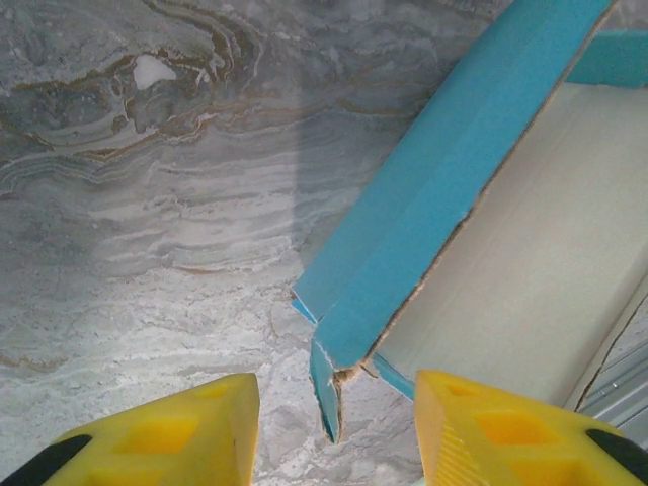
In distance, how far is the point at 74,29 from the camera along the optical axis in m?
0.209

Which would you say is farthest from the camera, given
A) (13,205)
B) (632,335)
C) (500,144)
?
(632,335)

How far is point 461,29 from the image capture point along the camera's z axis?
0.257m

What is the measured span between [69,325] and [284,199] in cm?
13.4

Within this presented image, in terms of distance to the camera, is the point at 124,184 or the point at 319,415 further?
the point at 319,415

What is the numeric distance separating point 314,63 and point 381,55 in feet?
0.141

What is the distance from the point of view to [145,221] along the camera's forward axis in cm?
21.8

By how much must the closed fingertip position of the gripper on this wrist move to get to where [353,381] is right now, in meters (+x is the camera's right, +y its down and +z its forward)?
(0.014, 0.050, 0.152)

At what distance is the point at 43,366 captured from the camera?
20.8 cm

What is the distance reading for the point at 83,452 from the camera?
6.0 centimetres

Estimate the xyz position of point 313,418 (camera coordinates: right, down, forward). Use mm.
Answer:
(-9, 106, 239)

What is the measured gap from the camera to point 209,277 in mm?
226

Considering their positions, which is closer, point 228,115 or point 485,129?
point 485,129

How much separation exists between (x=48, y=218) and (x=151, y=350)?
0.292 ft

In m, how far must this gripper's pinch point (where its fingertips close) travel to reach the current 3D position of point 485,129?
0.104

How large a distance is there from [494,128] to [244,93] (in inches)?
5.79

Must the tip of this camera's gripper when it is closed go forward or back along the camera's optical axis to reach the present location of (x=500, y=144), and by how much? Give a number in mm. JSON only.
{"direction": "forward", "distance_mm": 42}

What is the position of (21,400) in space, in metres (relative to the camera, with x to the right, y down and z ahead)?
(-0.161, 0.082, 0.206)

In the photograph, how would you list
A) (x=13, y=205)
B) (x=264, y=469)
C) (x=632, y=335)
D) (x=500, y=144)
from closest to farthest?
1. (x=500, y=144)
2. (x=13, y=205)
3. (x=264, y=469)
4. (x=632, y=335)

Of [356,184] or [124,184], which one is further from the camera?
[356,184]

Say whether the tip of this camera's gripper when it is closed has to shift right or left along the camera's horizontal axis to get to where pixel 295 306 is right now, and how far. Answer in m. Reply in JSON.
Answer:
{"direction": "left", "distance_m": 0.021}

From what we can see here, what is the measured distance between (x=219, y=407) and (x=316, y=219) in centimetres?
17.2

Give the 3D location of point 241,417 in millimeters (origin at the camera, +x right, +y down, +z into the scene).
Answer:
(-17, 35, 78)

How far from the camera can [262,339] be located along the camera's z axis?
23.2cm

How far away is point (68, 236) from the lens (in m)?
0.210

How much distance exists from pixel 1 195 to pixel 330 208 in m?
0.174

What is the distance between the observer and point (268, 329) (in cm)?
23.3
